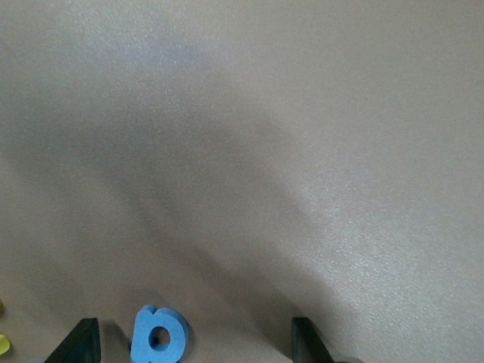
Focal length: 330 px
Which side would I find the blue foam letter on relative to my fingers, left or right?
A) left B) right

A) left

